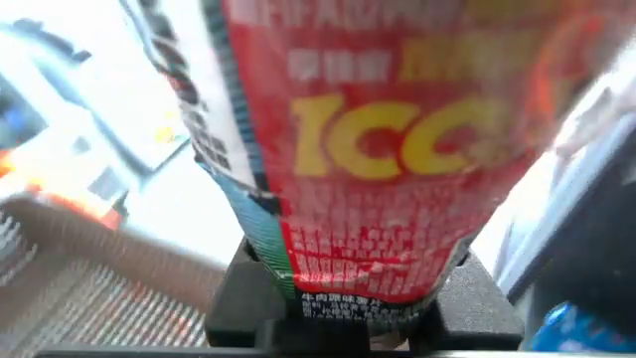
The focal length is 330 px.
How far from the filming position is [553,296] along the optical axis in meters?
0.523

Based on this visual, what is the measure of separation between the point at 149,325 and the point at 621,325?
60.5 centimetres

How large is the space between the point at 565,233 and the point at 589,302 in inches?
4.24

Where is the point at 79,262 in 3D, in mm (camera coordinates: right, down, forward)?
(-292, 96, 393)

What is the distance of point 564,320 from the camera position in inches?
18.00

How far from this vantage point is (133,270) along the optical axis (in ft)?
1.185

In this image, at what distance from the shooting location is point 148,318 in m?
0.344

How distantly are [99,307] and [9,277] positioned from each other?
5.50 inches

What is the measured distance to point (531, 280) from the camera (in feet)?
1.847

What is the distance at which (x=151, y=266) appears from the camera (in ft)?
1.137

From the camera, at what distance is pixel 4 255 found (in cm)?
38.7

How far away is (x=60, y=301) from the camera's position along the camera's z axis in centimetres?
36.4

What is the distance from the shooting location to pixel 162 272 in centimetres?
34.4

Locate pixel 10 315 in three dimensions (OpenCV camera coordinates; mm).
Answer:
(-344, 147, 359)

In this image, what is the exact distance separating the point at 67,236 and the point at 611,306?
0.724 m

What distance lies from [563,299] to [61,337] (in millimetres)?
684

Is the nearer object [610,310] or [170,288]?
[170,288]

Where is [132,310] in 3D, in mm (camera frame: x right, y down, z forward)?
(-202, 138, 351)

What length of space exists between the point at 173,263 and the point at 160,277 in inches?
1.41
